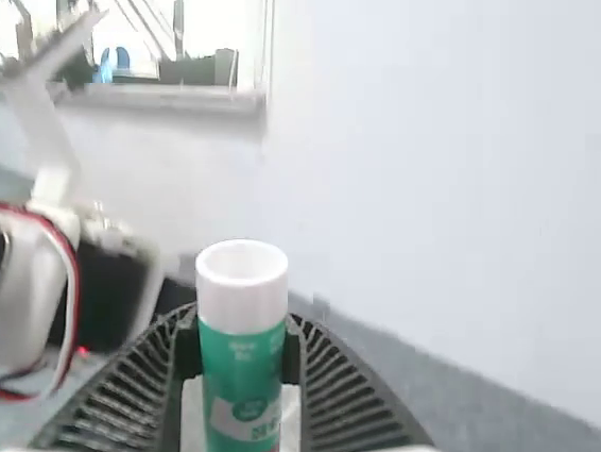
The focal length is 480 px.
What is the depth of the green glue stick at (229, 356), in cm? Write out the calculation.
Physical size ≈ 1.9 cm
Edge pixels: (201, 356), (282, 356)
Apparent size = 282 − 201 = 81 px
Depth = focal length × physical size / apparent size = 480 × 1.9 / 81 = 11.3 cm
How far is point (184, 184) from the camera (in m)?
0.850
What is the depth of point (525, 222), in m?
0.439
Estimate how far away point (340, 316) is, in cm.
53.9
